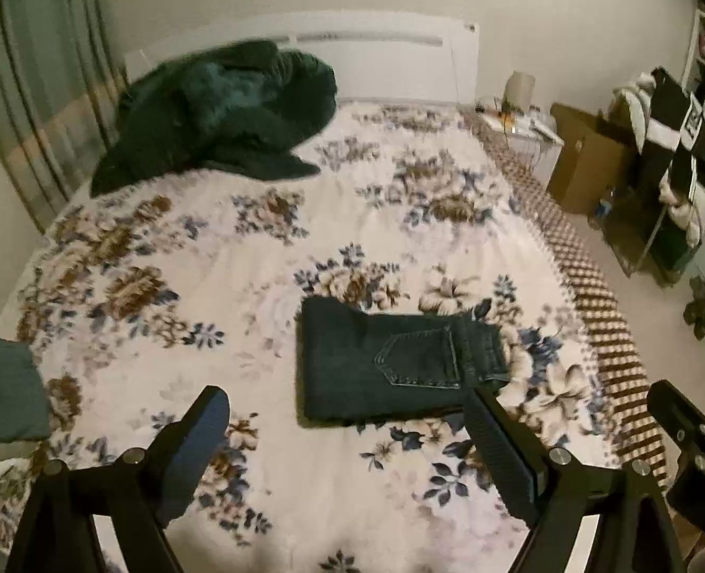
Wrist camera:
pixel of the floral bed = [237, 257]
